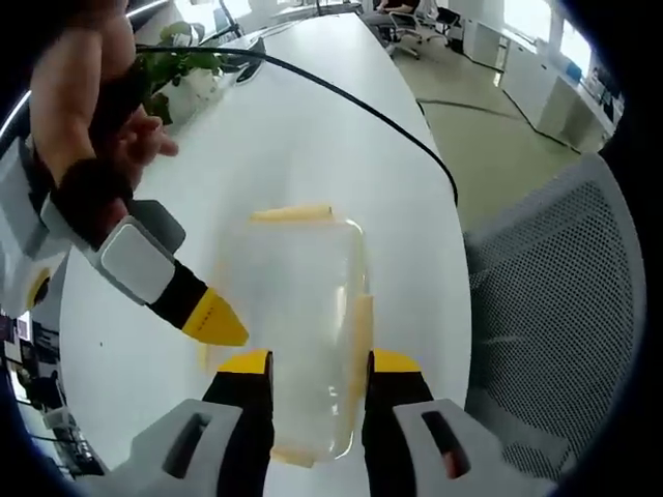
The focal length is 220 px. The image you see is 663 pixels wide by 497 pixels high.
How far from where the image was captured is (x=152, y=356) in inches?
8.27

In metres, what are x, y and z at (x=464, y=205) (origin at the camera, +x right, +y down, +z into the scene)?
(0.735, -0.244, 0.995)

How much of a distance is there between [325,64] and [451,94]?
1696mm

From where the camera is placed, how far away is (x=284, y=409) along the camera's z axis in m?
0.17

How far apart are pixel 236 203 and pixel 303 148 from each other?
118 mm

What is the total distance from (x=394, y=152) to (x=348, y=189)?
0.09 m

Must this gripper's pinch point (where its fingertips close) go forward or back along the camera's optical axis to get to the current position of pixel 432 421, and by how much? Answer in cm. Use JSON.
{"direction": "back", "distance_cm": 7.6}

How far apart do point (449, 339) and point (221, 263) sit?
25.7cm

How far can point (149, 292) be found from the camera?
6.2 centimetres

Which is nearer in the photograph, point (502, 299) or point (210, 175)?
point (502, 299)

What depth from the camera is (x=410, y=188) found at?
0.766ft

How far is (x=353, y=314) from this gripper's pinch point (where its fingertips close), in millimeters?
77

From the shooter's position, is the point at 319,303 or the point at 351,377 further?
the point at 319,303

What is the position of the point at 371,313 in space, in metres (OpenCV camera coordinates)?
(0.041, 0.057, 0.195)

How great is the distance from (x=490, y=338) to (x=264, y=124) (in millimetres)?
440

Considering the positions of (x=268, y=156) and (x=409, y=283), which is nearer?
(x=409, y=283)

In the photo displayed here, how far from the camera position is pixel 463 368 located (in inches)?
6.24

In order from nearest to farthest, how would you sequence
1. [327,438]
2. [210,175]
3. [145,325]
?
[327,438] < [145,325] < [210,175]

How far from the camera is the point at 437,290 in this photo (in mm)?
191

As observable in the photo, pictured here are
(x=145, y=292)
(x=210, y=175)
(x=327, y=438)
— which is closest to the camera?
(x=145, y=292)

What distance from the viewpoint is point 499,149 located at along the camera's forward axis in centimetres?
107.7

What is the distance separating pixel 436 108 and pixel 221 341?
6.125 ft

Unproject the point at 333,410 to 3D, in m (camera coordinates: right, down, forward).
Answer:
(0.005, 0.148, 0.165)

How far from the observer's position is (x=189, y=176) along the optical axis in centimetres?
31.3

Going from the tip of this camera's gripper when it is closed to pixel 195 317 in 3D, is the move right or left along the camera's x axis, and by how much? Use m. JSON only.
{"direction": "left", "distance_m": 0.056}

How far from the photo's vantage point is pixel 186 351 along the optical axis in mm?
206

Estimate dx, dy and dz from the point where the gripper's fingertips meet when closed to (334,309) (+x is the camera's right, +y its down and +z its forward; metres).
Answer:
(0.009, 0.003, 0.076)
